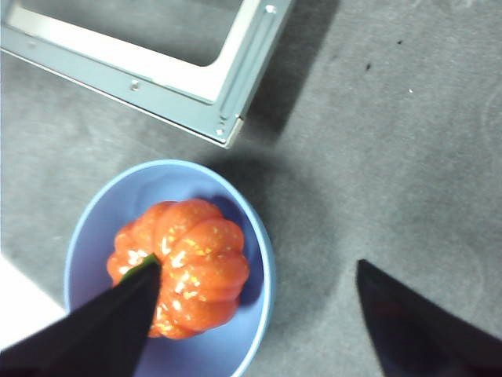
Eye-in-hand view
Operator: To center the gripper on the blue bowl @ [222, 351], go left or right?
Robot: left
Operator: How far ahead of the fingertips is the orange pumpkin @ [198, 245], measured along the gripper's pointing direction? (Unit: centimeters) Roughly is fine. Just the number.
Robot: 6
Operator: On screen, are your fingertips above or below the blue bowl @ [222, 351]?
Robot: above
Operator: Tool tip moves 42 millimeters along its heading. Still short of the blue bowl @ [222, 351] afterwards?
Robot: yes
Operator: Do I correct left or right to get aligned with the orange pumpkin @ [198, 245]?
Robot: left
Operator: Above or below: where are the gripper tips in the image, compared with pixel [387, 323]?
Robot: above
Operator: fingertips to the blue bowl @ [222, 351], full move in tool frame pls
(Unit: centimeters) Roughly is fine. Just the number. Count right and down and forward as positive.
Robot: (-2, 10, 6)
